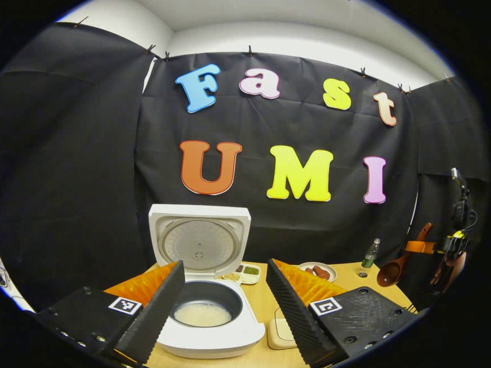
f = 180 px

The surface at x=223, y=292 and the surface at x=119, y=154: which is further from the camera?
The surface at x=119, y=154

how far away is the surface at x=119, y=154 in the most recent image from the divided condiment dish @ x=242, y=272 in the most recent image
91.3 cm

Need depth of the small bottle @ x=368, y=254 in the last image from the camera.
68.7 cm

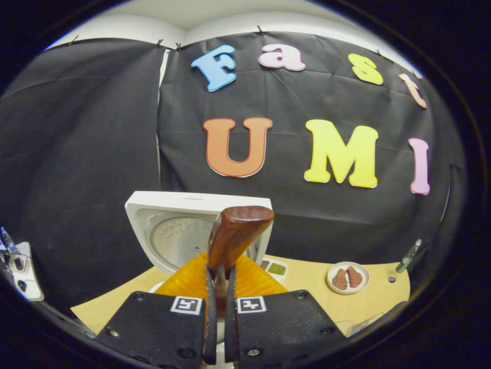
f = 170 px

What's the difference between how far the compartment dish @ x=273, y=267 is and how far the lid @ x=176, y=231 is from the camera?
35.2 cm

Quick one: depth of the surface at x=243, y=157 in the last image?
74.4 cm

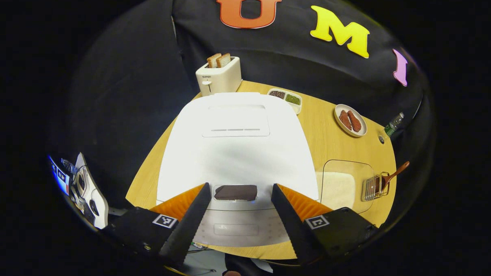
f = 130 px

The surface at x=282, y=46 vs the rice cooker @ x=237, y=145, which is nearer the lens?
The rice cooker @ x=237, y=145

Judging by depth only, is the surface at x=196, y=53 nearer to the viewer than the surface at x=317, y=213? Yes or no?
No

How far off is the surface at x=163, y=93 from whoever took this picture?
64.6 cm

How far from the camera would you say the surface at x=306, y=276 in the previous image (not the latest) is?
51.1 cm

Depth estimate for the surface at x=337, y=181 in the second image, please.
64.7 cm

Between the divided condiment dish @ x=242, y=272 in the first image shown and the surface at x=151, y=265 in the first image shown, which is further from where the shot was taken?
The surface at x=151, y=265 in the first image shown

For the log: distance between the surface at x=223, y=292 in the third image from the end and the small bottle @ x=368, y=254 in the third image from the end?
75.4 cm

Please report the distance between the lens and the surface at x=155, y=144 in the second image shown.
69.5 cm

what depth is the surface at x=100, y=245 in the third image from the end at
63.4 cm

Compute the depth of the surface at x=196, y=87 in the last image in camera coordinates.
82.8 cm

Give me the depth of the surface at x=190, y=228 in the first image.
40.1 cm

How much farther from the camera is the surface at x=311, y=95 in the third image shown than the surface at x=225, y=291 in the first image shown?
25.7 cm

